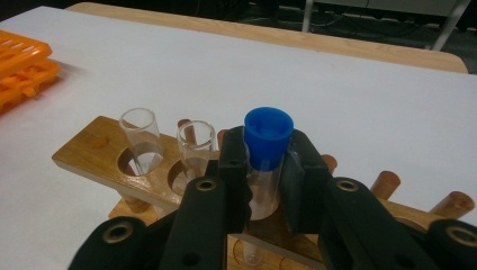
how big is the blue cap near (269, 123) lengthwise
1.9 centimeters
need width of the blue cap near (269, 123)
1.3 centimeters
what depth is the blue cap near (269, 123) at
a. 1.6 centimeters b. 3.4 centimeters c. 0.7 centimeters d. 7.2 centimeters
d.
